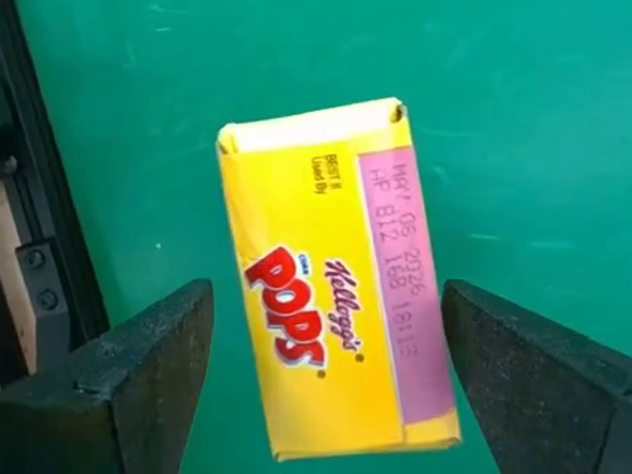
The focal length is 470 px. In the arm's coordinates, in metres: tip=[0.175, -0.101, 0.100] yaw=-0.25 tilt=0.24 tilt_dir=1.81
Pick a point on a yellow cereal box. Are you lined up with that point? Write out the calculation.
Yellow cereal box: at (318, 167)
Where the gripper would land: (329, 298)
Error right in the picture ≈ -0.002 m
Error up in the picture ≈ 0.031 m
Picture right, in the arm's axes = (cos(yaw), sin(yaw)) = (cos(-0.25), sin(-0.25)) = (0.969, -0.247)
Picture up, in the arm's axes = (-sin(yaw), cos(yaw)) = (0.247, 0.969)
Move = error right × picture right + error up × picture up = -0.002 × (0.969, -0.247) + 0.031 × (0.247, 0.969) = (0.006, 0.031) m
New position = tip + move = (0.175, -0.101) + (0.006, 0.031) = (0.181, -0.070) m
Distance to move = √(0.006² + 0.031²) = 0.032 m
Lined up (within 0.02 m)? 0.032 ≥ 0.02, so no
